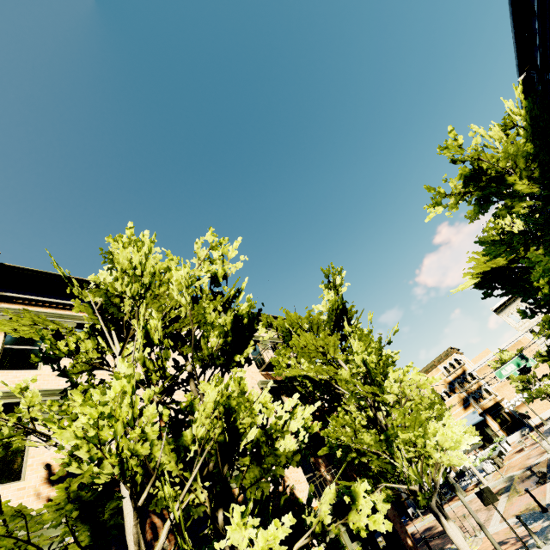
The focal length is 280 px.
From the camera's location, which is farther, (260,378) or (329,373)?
(260,378)

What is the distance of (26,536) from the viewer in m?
2.91

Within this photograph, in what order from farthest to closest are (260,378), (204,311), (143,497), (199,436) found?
(260,378) → (204,311) → (199,436) → (143,497)

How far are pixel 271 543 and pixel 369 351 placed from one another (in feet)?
22.0

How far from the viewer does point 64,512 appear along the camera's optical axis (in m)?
3.01

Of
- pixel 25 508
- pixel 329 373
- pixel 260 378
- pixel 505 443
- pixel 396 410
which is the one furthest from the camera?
pixel 505 443

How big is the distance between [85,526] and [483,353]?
2236 inches

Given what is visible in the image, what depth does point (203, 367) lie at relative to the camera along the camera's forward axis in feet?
20.5

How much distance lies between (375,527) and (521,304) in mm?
50100

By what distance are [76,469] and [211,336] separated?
3270 millimetres

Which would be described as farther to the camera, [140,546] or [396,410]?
[396,410]

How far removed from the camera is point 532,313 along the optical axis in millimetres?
23750

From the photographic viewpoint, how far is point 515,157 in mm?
7754

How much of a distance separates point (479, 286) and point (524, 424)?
1311 inches

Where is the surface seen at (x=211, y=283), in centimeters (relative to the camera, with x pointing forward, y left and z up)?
(811, 186, -24)

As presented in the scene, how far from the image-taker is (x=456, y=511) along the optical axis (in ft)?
67.3

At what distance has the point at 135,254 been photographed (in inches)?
171

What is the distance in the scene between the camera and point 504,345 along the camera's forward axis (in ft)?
131

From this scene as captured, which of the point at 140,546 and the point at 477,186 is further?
the point at 477,186

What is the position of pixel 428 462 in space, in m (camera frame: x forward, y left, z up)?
(8.38, -4.67, -5.72)

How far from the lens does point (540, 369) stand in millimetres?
37062

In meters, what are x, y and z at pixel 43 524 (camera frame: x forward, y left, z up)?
(2.95, 2.49, -2.68)

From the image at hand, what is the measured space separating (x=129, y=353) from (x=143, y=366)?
1.70 m
